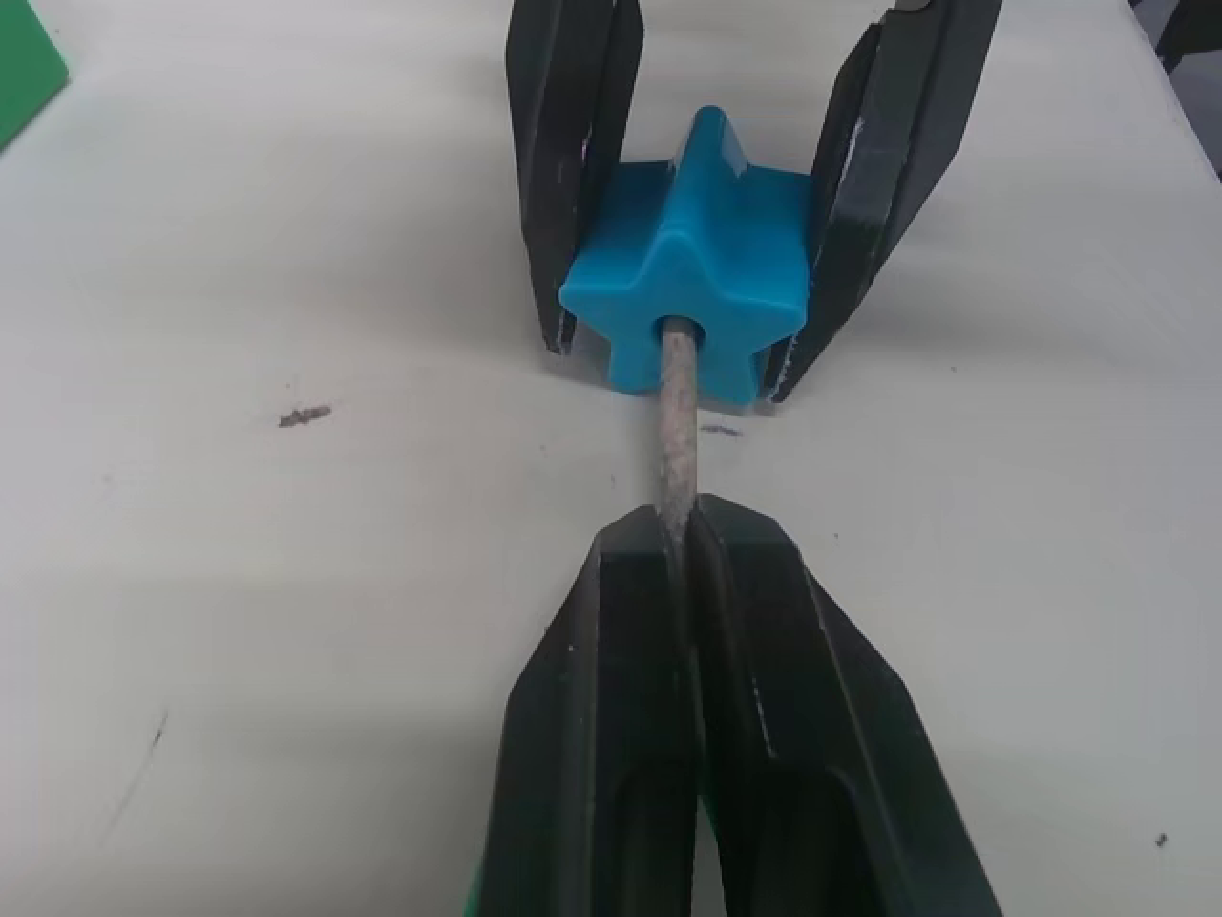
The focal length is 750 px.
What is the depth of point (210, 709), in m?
0.091
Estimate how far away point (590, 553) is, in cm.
8.0
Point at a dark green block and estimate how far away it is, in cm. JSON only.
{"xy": [31, 65], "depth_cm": 14.4}
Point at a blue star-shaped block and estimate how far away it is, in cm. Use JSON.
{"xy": [697, 237], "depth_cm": 9.3}
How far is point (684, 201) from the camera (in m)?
0.096
